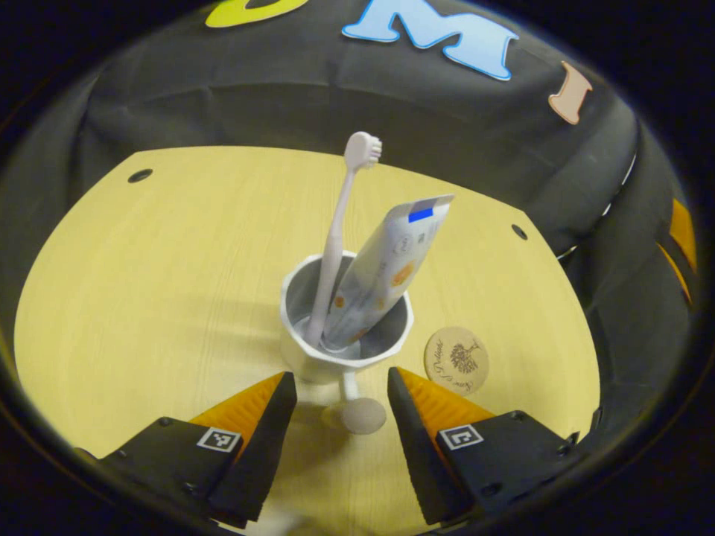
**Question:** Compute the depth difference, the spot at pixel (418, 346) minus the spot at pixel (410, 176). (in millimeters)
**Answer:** about -270 mm

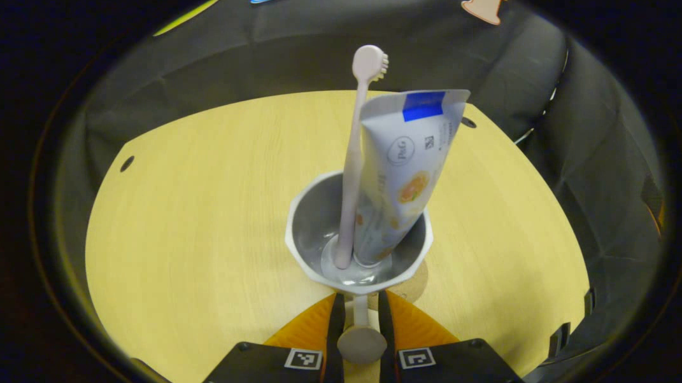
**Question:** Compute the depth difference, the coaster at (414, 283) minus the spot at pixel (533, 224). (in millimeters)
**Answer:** about -56 mm

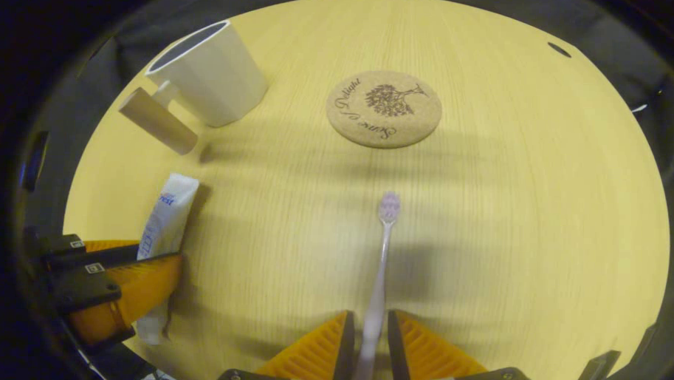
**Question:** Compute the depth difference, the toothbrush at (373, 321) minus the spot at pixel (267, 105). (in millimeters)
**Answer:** about -85 mm

